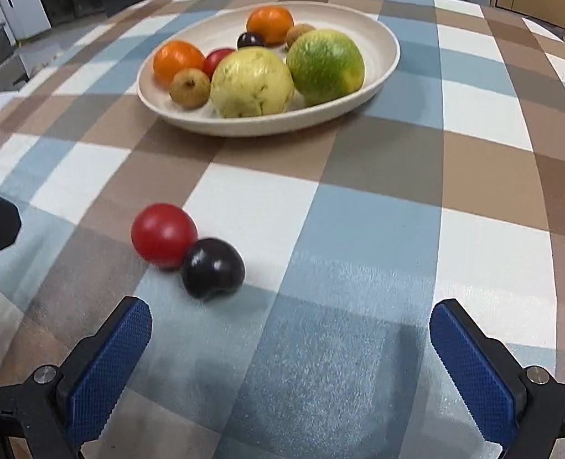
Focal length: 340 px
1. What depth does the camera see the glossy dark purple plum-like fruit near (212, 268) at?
144 mm.
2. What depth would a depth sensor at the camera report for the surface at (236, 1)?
461 mm.
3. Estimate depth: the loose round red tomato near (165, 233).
155 mm.
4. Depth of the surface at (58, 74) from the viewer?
383 mm.
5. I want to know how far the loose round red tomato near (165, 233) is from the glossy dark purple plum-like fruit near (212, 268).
31 mm.
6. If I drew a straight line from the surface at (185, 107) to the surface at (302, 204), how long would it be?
131 mm.
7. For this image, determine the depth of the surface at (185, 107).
244 mm.
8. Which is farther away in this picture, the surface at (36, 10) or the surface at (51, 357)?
The surface at (36, 10).
